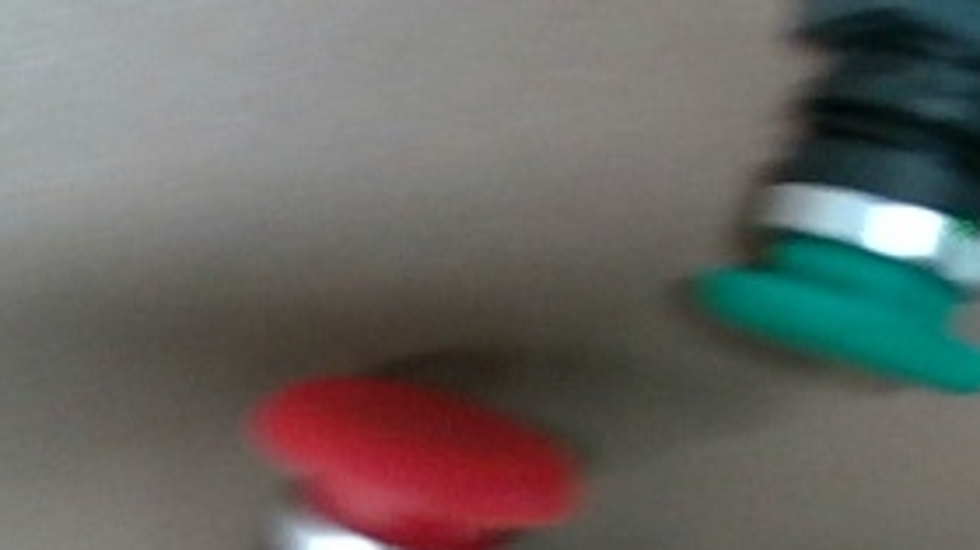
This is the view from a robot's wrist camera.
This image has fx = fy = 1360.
Operator: If this photo were printed on thin paper and viewed from the back against a light, which side would the green cap located at x=838, y=303 be on, right or left?
Robot: Left
Operator: Sliding a ruler held flat across the picture from its top edge downward, which of the red button located at x=411, y=464 or the green cap located at x=838, y=303 does the ruler reach first?
Robot: The green cap
Operator: Pushing a blind up over this picture from the bottom, which disappears first: the green cap located at x=838, y=303 or the red button located at x=411, y=464?
Robot: The red button
Operator: Is this statement true or false: the red button located at x=411, y=464 is not to the left of the green cap located at x=838, y=303?
Robot: False
